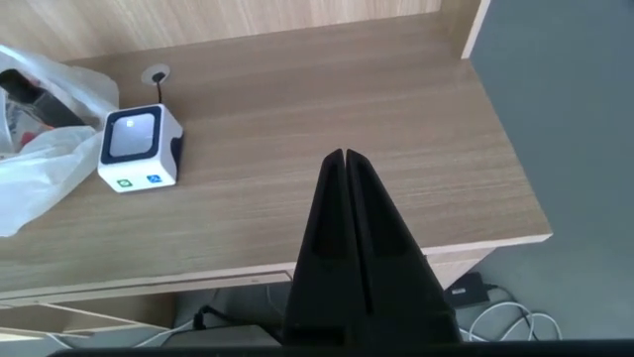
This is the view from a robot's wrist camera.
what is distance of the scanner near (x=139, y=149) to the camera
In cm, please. 45.1 cm
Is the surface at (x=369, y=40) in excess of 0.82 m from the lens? No
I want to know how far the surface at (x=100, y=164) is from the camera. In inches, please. 17.2 in
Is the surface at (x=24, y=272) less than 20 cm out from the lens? No
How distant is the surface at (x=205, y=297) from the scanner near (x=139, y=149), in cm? 65.9 cm
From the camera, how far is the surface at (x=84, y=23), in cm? 58.3 cm
